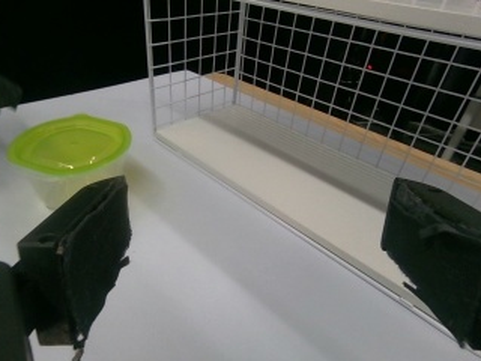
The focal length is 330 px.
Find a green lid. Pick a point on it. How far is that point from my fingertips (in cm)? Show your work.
Where the fingertips would meet: pixel (249, 205), depth ≈ 11.2 cm
Green lid: pixel (72, 145), depth ≈ 30.6 cm
Ahead = object depth − fingertip depth = 30.6 − 11.2 = 19.4 cm
Right of the fingertips ≈ -15.0 cm
Down from the fingertips ≈ -4.2 cm
Total distance = √(ahead² + right² + down²) = √(19.4² + (-15.0)² + (-4.2)²) = 24.9 cm
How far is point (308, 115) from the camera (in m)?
0.562
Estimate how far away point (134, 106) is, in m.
0.526
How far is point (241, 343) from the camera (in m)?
0.221
